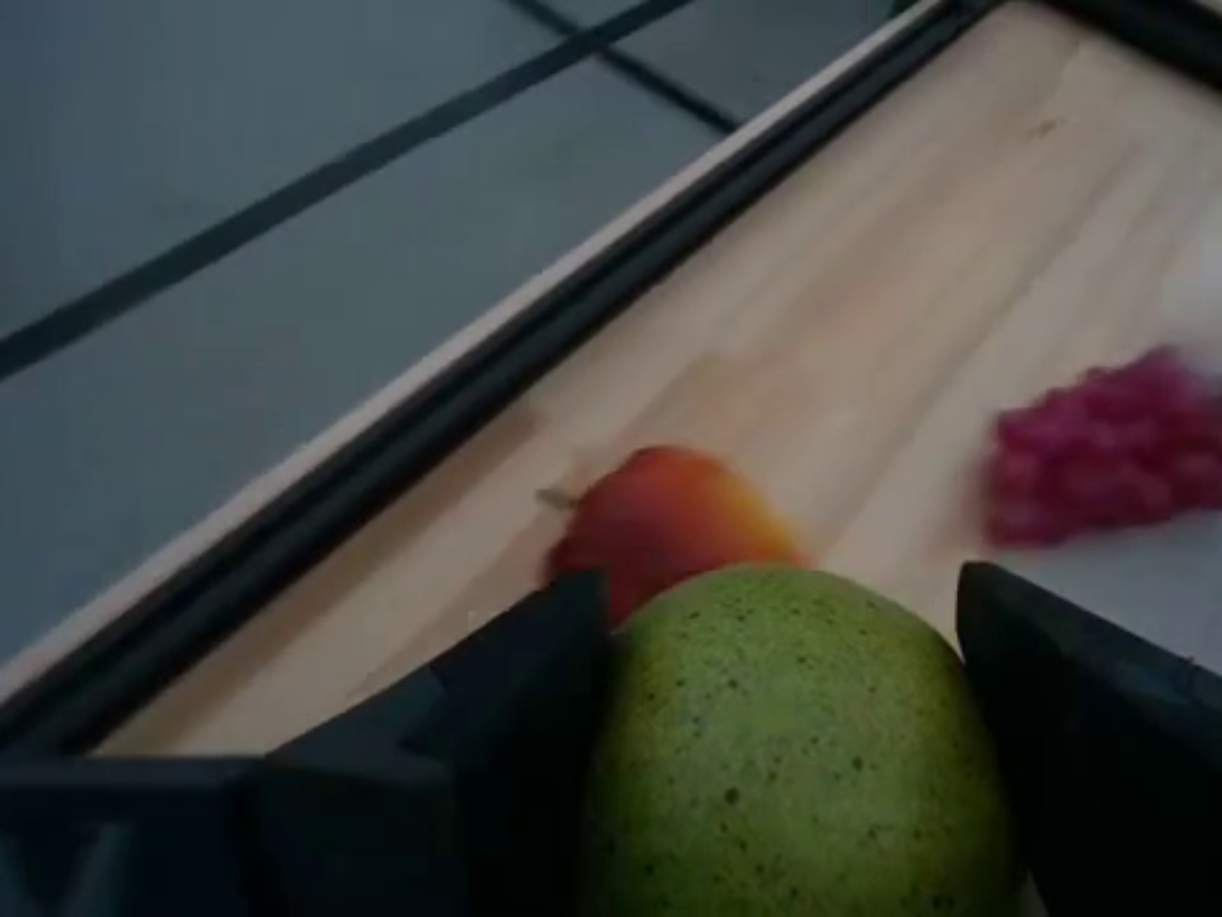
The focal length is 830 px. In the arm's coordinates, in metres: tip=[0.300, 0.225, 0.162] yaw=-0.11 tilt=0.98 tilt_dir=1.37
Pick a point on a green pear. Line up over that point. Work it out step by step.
Green pear: at (787, 739)
Going straight down, the gripper lands at: (795, 611)
Error right in the image ≈ -0.005 m
Error up in the image ≈ -0.022 m
Image right, in the arm's axes = (cos(yaw), sin(yaw)) = (cos(-0.11), sin(-0.11)) = (0.994, -0.110)
Image up, in the arm's axes = (-sin(yaw), cos(yaw)) = (0.110, 0.994)
Move = error right · image right + error up · image up = -0.005 · (0.994, -0.110) + (-0.022) · (0.110, 0.994) = (-0.007, -0.021) m
Target = tip + move = (0.300, 0.225) + (-0.007, -0.021) = (0.293, 0.204) m
Distance to move = √((-0.007)² + (-0.021)²) = 0.022 m
Lined up already (within 0.02 m)? 0.022 ≥ 0.02, so no
